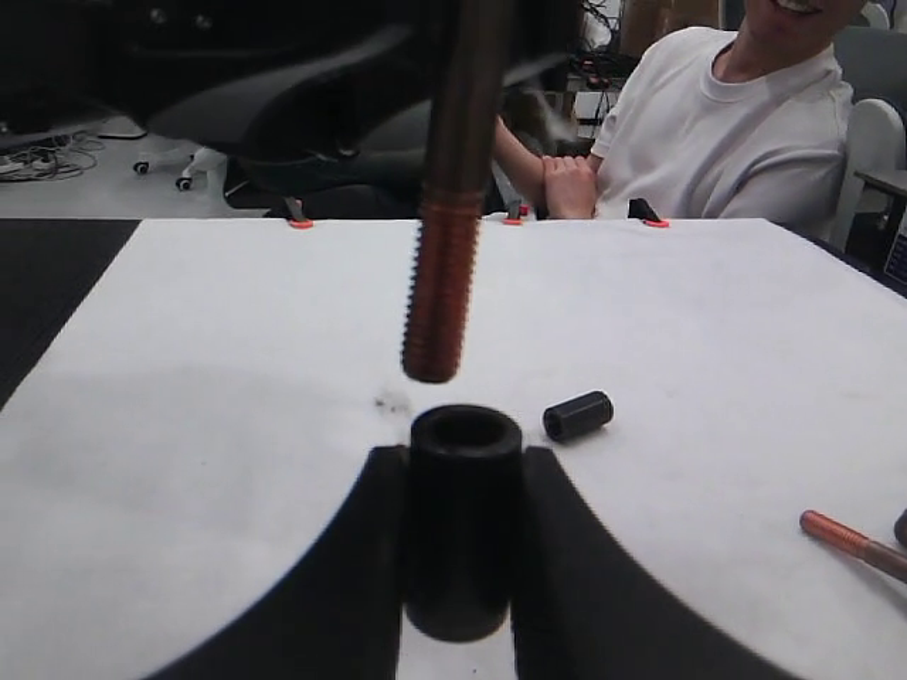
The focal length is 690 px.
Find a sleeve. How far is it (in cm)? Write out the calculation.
Pixel: (464, 524)
Endpoints: (455, 642), (469, 405)
Span in pixels = √((469 − 455)² + (642 − 405)²) = 237 px
Physical span ≈ 3.6 cm
Distance from the camera = focal length × physical span / span in pixels = 690 × 3.6 / 237 = 10.5 cm
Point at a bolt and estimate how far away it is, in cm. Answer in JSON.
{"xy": [440, 305], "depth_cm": 9.1}
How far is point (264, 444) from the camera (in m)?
0.328
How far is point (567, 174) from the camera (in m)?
0.899
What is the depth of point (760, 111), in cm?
75.1
